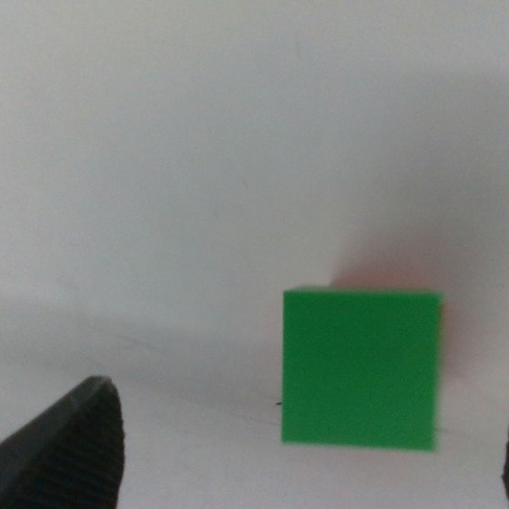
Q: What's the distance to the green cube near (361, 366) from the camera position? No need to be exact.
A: Maybe 22 cm.
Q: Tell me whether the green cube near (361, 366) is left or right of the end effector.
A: right
